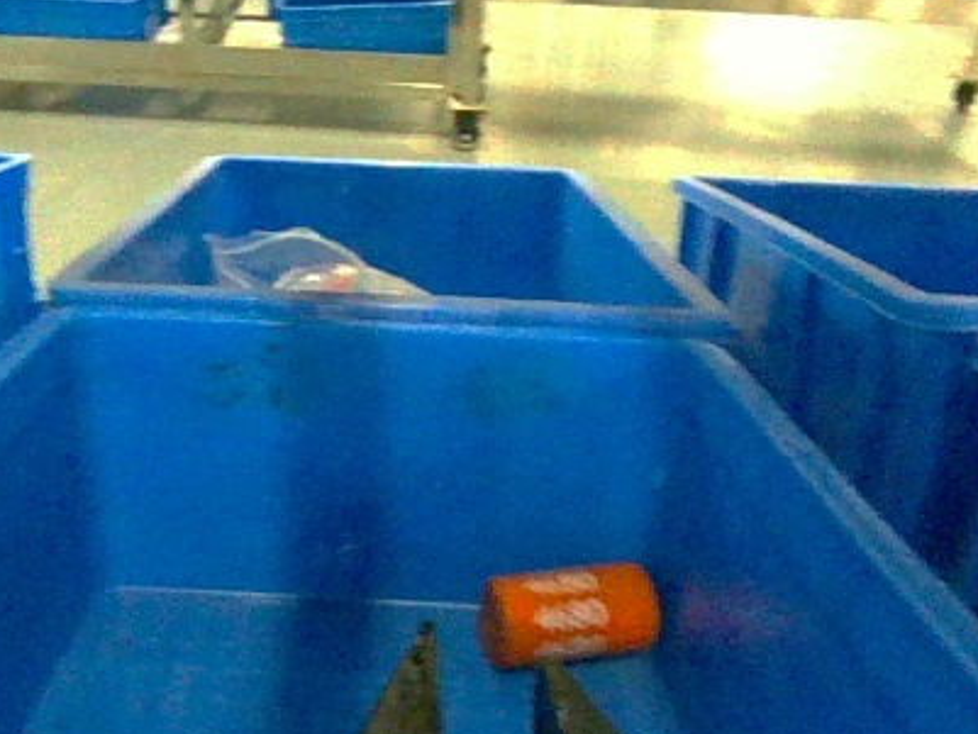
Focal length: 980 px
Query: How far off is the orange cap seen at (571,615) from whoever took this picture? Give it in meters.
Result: 0.47 meters
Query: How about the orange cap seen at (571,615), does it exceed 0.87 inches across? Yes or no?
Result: yes
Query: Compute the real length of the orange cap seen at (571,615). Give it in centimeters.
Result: 9 centimeters
